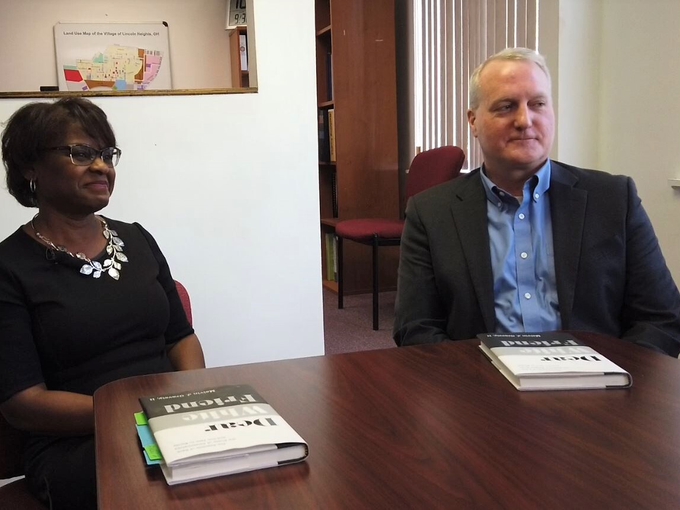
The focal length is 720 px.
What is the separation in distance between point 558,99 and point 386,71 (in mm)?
2060

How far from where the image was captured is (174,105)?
245cm

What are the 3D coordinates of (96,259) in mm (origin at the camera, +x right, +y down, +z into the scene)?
(-564, 11, 1656)

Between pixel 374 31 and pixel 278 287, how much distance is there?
3032 mm

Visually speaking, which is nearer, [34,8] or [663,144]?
[663,144]

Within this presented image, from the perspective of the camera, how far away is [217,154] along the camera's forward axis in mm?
2517

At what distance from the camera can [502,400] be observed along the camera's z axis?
43.3 inches

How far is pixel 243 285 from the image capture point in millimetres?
2602

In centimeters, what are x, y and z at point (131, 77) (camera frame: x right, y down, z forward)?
(-156, -133, 536)

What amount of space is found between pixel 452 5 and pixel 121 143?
3.01 meters

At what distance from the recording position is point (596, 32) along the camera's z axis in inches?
131

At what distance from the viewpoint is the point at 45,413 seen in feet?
4.80

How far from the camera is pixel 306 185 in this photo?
8.68 feet

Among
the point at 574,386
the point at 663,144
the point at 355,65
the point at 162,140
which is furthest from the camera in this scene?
the point at 355,65

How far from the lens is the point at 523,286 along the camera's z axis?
1.71 meters

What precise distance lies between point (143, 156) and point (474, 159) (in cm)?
277

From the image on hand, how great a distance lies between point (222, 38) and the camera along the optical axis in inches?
218

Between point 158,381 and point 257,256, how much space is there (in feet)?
4.46

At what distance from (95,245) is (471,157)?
3.45m

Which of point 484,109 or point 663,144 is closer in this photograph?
point 484,109

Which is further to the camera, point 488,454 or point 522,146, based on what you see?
point 522,146

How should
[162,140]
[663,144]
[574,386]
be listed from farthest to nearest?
[663,144], [162,140], [574,386]

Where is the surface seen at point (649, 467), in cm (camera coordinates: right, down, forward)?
(37, 26, 86)
